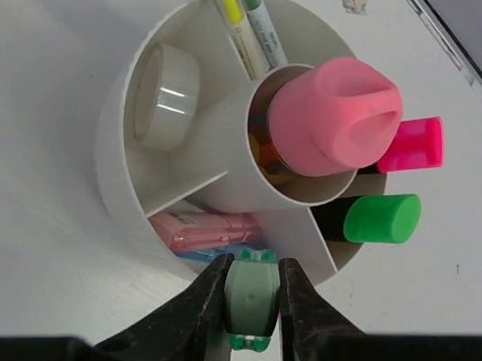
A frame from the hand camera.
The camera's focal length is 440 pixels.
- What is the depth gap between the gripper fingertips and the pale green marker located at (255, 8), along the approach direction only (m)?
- 0.114 m.
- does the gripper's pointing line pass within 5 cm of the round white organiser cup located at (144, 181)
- No.
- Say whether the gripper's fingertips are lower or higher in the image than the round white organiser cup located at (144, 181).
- Lower.
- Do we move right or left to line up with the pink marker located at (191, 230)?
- Left.
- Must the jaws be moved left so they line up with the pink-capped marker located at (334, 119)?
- No.
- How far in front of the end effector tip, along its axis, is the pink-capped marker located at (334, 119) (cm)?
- 3.8 cm.
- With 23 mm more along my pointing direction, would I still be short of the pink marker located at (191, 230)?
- Yes.
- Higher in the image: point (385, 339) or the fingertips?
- The fingertips.
